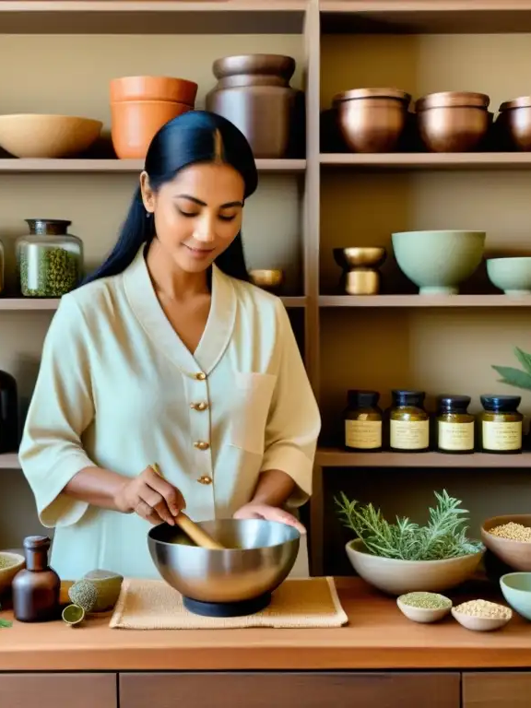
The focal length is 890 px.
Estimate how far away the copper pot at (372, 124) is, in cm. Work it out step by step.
Edge pixels: (333, 101), (410, 101)
Actual size ≈ 20.9 cm
Size in the image = 410 - 333 = 77 px
Distance from the camera = focal length × actual size / size in the image = 890 × 20.9 / 77 = 241.6 cm
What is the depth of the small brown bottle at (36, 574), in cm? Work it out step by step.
Edge pixels: (36, 535), (36, 622)
Actual size ≈ 15.8 cm
Size in the image = 622 - 535 = 87 px
Distance from the camera = focal length × actual size / size in the image = 890 × 15.8 / 87 = 161.6 cm
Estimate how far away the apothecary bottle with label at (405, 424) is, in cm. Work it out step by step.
Edge pixels: (407, 390), (407, 451)
Actual size ≈ 16.8 cm
Size in the image = 451 - 390 = 61 px
Distance from the camera = focal length × actual size / size in the image = 890 × 16.8 / 61 = 245.1 cm
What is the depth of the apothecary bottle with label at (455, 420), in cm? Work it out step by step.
Edge pixels: (456, 395), (456, 453)
Actual size ≈ 16.0 cm
Size in the image = 453 - 395 = 58 px
Distance from the camera = focal length × actual size / size in the image = 890 × 16.0 / 58 = 245.5 cm
